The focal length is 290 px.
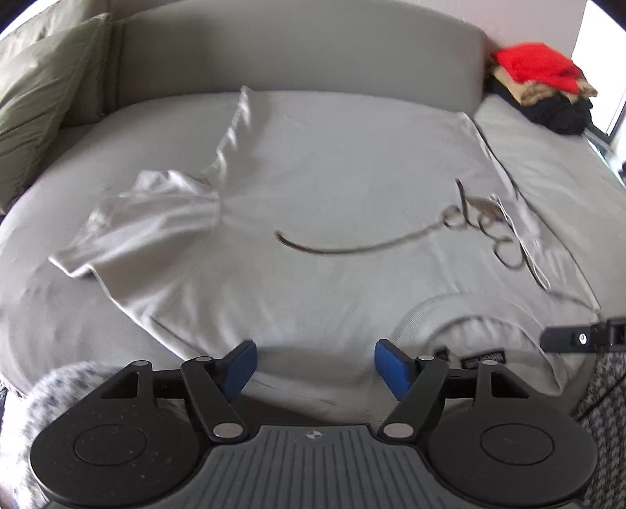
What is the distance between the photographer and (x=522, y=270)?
0.750 ft

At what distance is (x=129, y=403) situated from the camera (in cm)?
6.3

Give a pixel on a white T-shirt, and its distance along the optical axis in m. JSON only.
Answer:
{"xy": [313, 188], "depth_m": 0.273}

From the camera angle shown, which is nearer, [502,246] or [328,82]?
[502,246]

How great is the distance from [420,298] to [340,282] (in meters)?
0.059

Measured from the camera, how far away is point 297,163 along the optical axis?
30.7 centimetres

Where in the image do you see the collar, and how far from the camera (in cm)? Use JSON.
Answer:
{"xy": [470, 313], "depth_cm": 19.0}

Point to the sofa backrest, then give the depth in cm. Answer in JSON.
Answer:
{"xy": [297, 51], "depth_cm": 47.9}

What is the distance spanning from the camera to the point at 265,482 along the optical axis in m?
0.045

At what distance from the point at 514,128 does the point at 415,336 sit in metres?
0.538

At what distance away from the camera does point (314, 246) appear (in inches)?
8.78

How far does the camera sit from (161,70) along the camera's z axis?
19.29 inches

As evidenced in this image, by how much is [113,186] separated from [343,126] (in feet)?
1.072

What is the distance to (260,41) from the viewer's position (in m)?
0.466

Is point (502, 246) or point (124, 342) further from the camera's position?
point (502, 246)

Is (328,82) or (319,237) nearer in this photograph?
(319,237)

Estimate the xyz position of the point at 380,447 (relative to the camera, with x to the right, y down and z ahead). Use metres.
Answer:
(0.015, 0.037, 0.055)

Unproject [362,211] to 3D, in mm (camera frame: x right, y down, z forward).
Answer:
(46, -61, 255)

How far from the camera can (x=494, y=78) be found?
47.8 centimetres

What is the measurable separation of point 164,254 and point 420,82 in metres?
0.614
